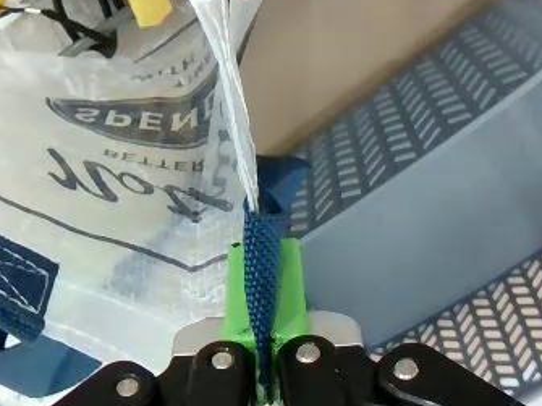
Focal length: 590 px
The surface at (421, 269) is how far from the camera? 49.0 cm, roughly.
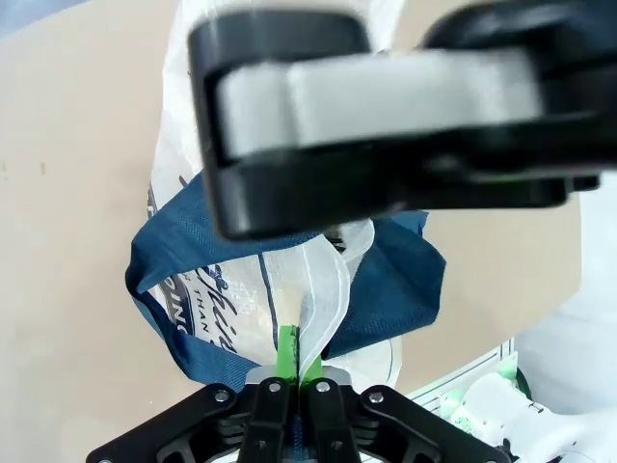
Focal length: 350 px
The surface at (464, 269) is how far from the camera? 45.3 cm, roughly.
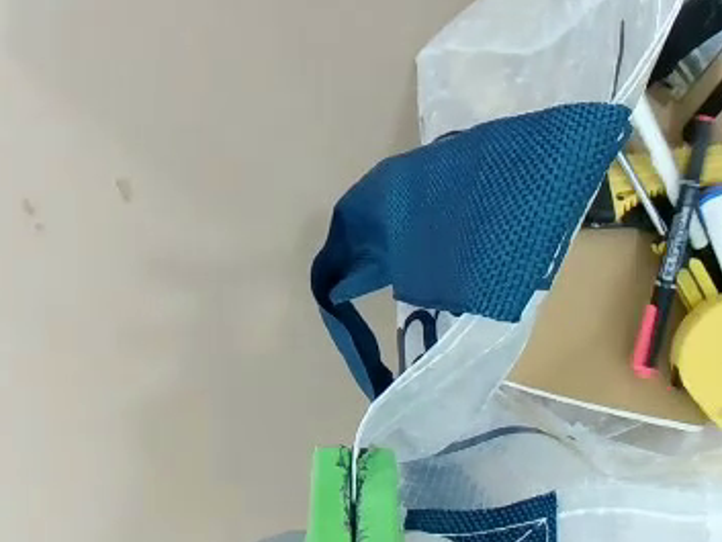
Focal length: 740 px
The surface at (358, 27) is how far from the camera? 38.9 cm, roughly.
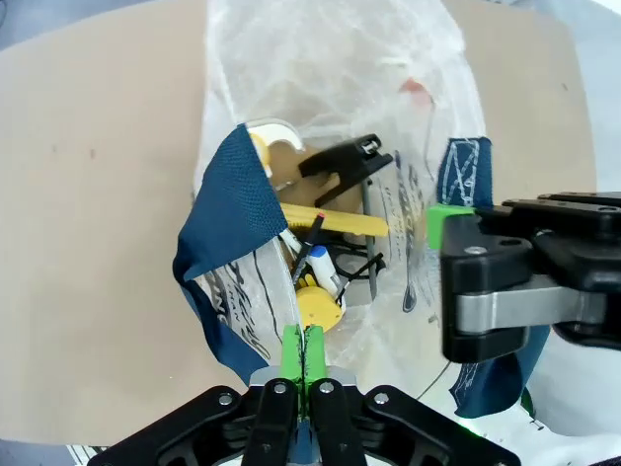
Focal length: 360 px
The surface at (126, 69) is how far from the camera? 36.3 cm, roughly.
